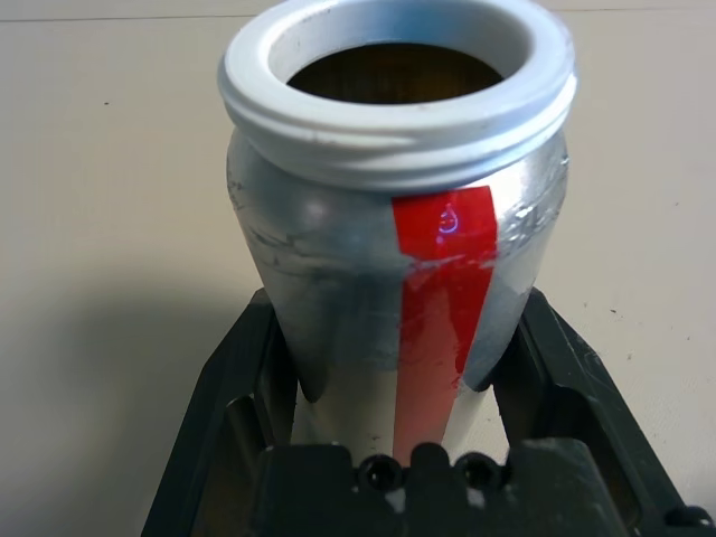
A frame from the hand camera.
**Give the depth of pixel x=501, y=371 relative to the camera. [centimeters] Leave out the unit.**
10.0

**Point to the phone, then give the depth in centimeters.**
Not visible

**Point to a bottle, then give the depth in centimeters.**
x=396, y=256, 5.8cm

